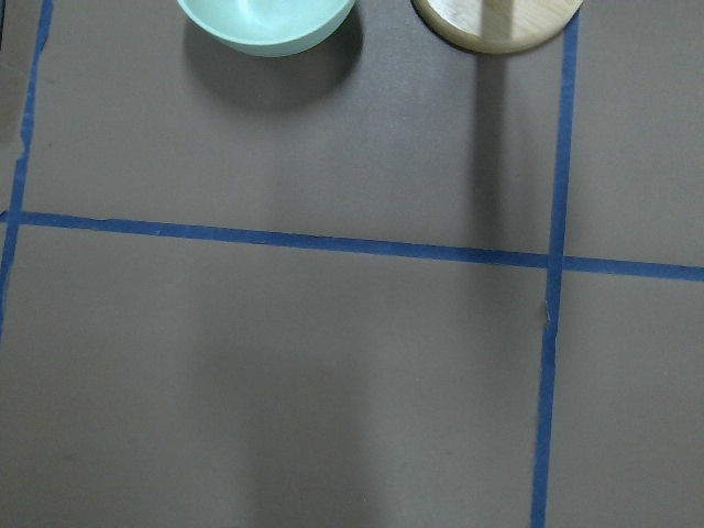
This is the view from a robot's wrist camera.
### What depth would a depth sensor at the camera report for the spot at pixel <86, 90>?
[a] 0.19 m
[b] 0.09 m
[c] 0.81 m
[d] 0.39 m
d

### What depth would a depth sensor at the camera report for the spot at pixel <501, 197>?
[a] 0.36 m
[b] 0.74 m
a

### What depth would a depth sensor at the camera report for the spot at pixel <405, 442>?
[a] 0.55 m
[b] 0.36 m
b

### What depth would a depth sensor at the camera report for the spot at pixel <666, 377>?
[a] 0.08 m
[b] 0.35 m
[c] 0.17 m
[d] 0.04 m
b

